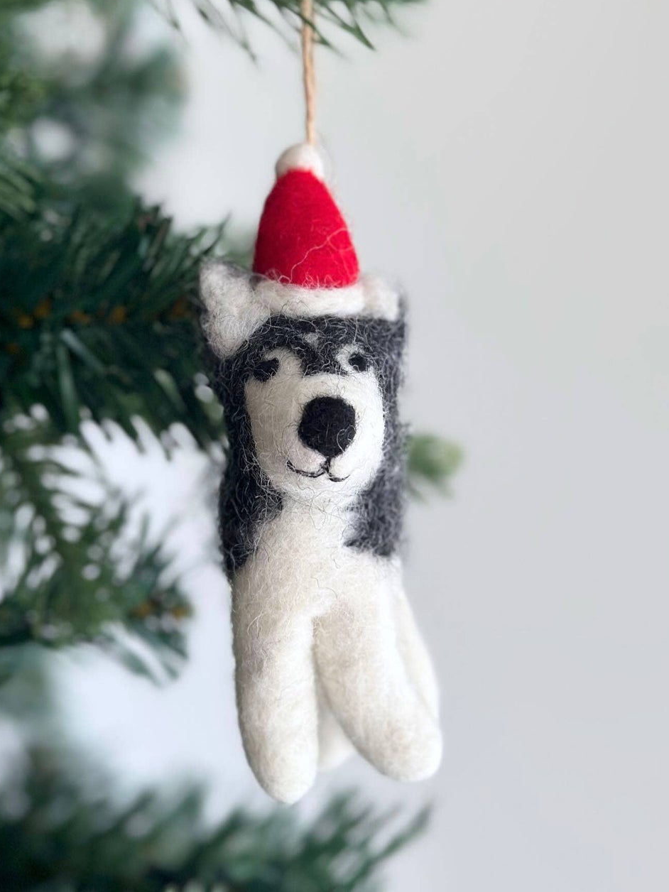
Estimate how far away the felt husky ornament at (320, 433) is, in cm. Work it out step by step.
Endpoints: (283, 151), (337, 764)
Physical size ≈ 16.4 cm
Size in pixels = sqrt((337 - 283)^2 + (764 - 151)^2) = 615 px
Focal length ≈ 1070 px
Distance = focal length * physical size / size in pixels = 1070 * 16.4 / 615 = 28.5 cm
